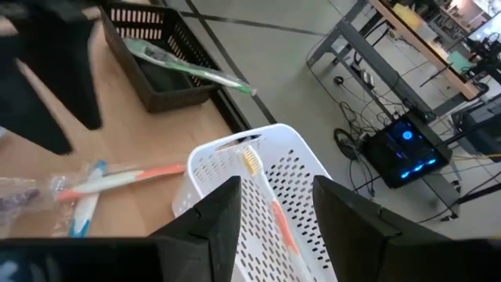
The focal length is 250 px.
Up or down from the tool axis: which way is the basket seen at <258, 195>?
down

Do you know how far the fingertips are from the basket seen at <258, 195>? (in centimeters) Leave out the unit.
17.7

